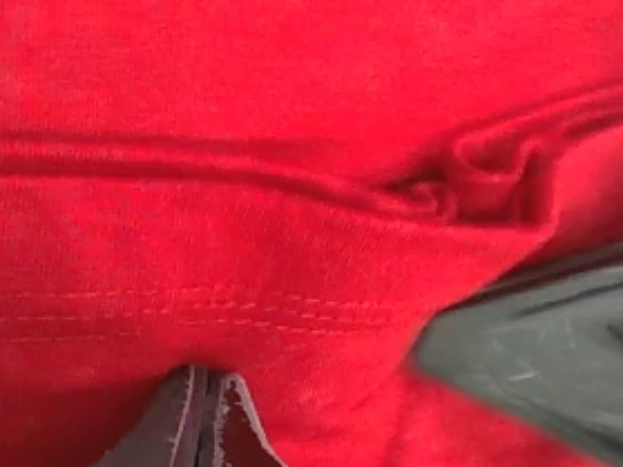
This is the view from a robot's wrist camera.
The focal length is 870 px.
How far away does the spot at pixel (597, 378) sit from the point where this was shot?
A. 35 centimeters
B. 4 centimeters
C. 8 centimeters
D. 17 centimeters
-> D
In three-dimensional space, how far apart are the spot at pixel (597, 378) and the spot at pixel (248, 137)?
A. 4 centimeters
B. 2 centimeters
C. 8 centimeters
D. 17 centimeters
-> C
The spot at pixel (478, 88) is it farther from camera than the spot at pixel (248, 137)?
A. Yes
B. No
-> A
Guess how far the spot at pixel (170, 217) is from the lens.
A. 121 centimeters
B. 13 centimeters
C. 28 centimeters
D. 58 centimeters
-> B
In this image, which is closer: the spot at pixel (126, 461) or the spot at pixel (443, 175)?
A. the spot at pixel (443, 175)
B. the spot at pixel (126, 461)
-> B
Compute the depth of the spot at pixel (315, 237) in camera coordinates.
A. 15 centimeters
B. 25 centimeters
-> A
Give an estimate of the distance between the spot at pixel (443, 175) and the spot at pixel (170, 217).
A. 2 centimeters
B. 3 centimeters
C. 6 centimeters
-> C
